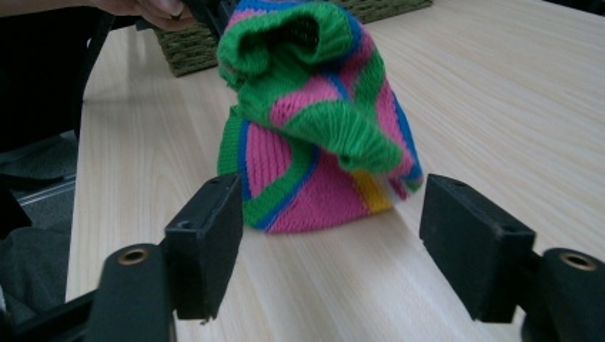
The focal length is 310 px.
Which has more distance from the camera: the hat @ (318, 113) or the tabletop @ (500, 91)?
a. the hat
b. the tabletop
b. the tabletop
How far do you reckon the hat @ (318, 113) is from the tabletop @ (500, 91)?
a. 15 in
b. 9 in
b. 9 in
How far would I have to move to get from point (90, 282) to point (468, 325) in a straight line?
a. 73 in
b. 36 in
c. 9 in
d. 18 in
c. 9 in
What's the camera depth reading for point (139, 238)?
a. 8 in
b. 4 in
a. 8 in
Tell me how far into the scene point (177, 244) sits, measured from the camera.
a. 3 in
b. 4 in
a. 3 in
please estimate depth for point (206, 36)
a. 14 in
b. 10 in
a. 14 in
